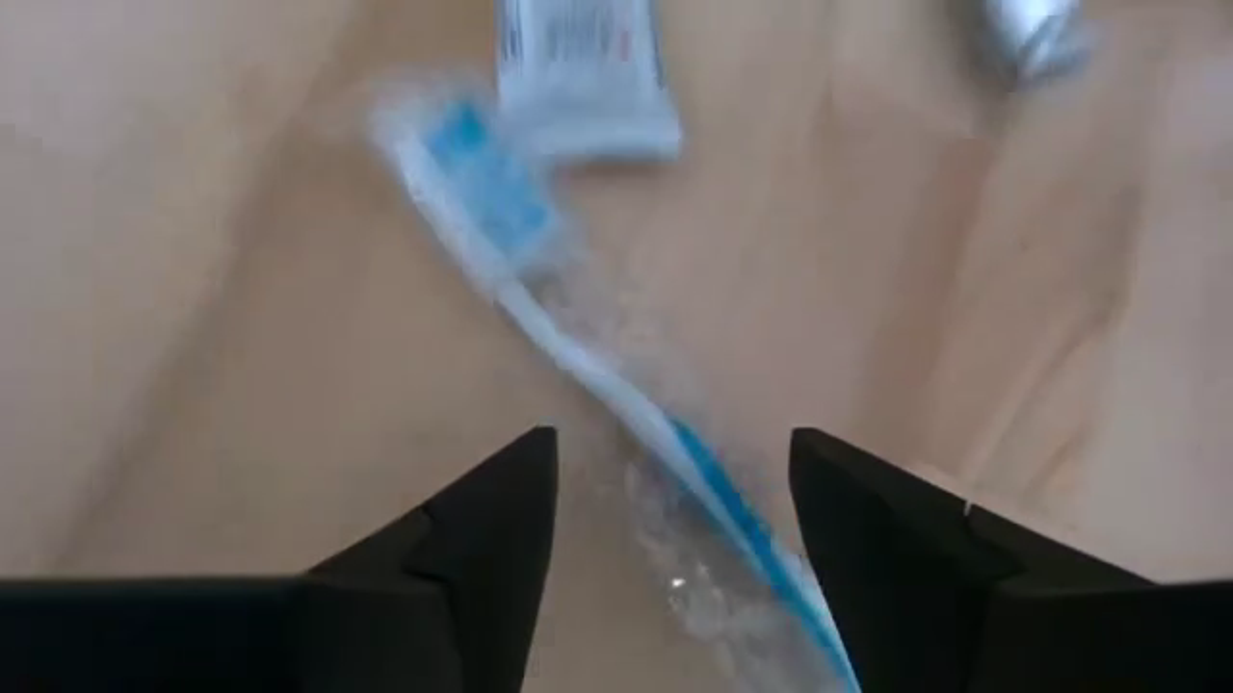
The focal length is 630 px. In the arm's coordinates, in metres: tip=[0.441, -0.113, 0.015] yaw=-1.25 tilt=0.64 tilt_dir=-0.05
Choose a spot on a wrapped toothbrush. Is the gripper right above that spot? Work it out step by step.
Wrapped toothbrush: at (577, 366)
Where the gripper would land: (656, 465)
Gap right in the picture ≈ -0.016 m
Gap up in the picture ≈ 0.019 m
Picture right, in the arm's axes = (cos(yaw), sin(yaw)) = (cos(-1.25), sin(-1.25)) = (0.315, -0.949)
Picture up, in the arm's axes = (-sin(yaw), cos(yaw)) = (0.949, 0.315)
Move = gap right · picture right + gap up · picture up = -0.016 · (0.315, -0.949) + 0.019 · (0.949, 0.315) = (0.013, 0.021) m
New position = tip + move = (0.441, -0.113) + (0.013, 0.021) = (0.454, -0.092) m
Length of the move = √(0.013² + 0.021²) = 0.025 m
Lined up (within 0.02 m)? 0.025 ≥ 0.02, so no
